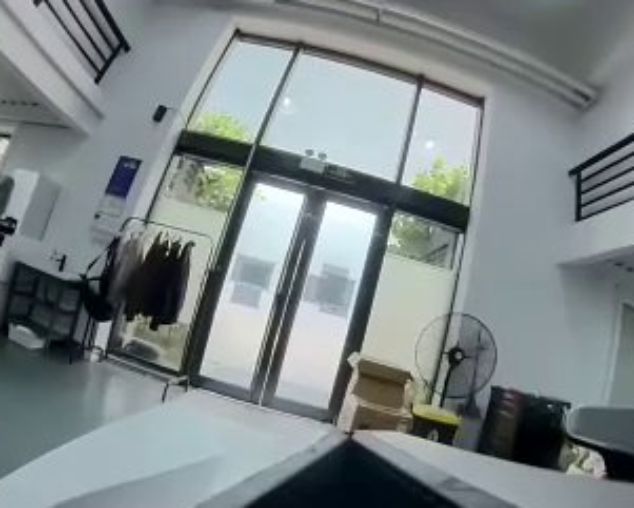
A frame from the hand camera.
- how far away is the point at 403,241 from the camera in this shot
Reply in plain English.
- The point at 403,241 has a depth from the camera of 3.43 meters.
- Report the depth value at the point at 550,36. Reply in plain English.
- Relative to the camera, the point at 550,36 sits at a depth of 3.37 meters.
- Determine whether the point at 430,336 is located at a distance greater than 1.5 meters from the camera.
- Yep.
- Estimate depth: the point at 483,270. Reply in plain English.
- The camera depth at the point at 483,270 is 3.09 meters.
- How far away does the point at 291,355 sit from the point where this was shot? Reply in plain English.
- Measured from the camera, the point at 291,355 is 3.16 meters away.
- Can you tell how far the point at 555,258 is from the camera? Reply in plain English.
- The camera depth at the point at 555,258 is 3.15 meters.
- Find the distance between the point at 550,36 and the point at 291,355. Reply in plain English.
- The distance of the point at 550,36 from the point at 291,355 is about 5.45 meters.
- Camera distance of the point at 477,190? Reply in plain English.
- The distance between the camera and the point at 477,190 comes out to 3.41 meters.
